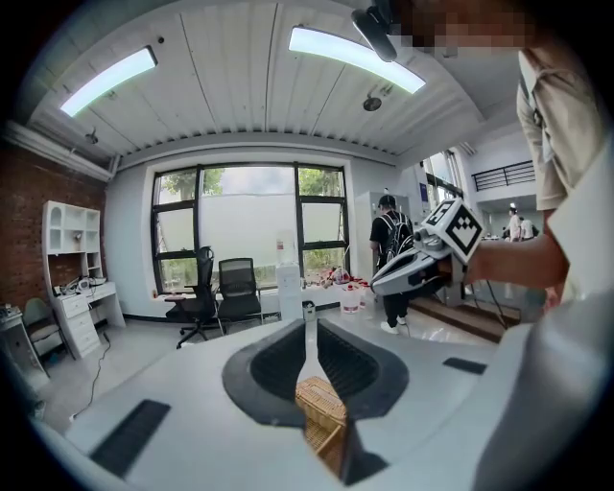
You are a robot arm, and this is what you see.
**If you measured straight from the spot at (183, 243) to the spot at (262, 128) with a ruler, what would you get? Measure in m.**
Roughly 2.24 meters.

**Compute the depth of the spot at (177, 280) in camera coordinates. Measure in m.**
Estimated at 2.00 meters.

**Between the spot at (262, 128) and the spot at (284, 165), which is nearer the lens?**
The spot at (262, 128) sits closer.

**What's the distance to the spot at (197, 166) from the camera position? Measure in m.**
Roughly 1.94 meters from the viewpoint.

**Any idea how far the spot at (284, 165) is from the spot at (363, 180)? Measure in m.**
approx 1.45 meters

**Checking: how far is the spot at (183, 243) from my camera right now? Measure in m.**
Maybe 2.00 meters.

